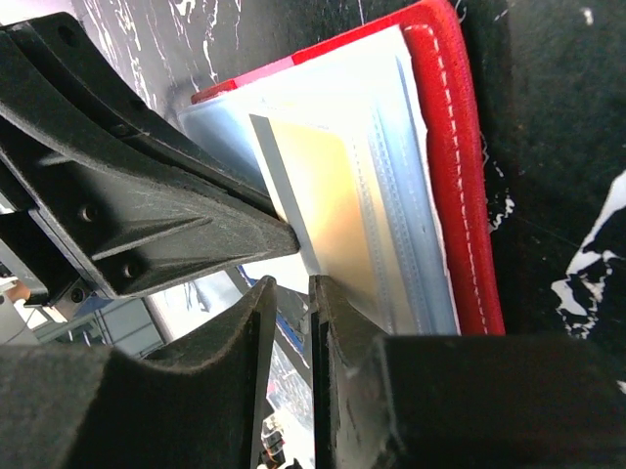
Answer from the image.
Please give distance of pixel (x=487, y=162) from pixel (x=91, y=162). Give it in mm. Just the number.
117
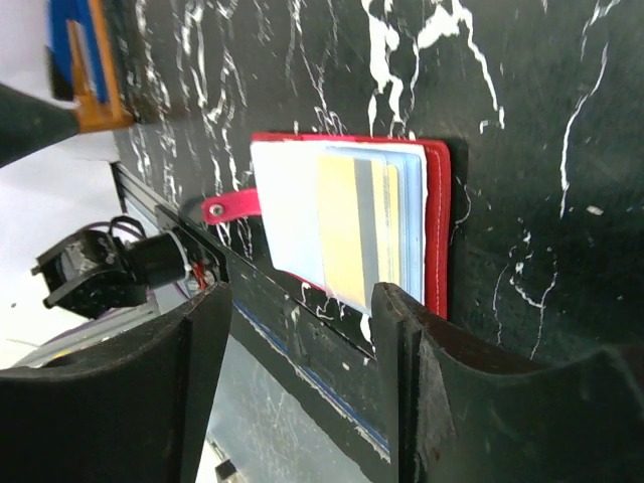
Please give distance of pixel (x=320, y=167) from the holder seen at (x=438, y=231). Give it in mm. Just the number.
79
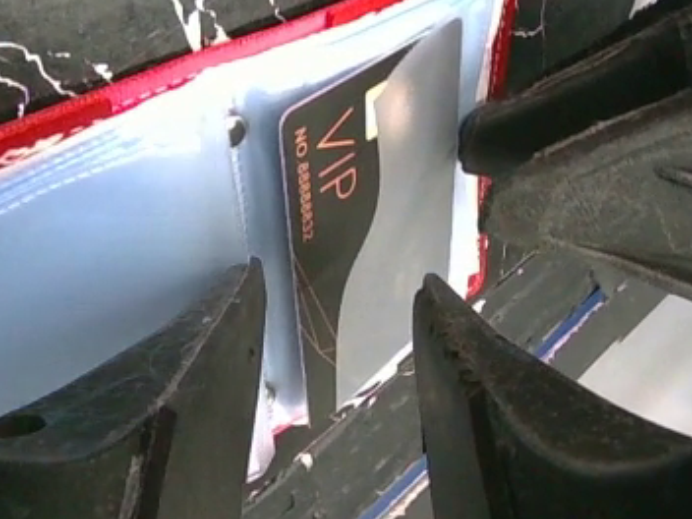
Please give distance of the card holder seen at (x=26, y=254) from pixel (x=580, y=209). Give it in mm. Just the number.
102
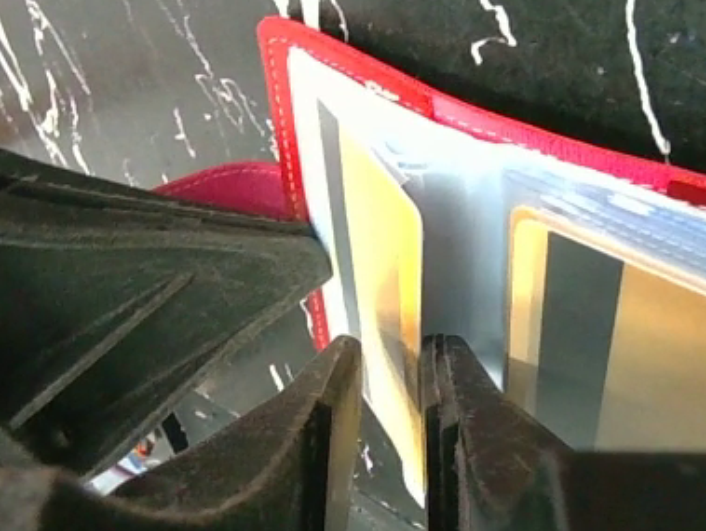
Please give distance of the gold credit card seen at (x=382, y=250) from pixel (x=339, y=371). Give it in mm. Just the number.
42
